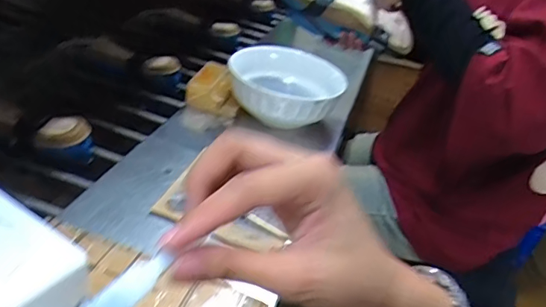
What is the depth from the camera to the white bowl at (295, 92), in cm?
72.4
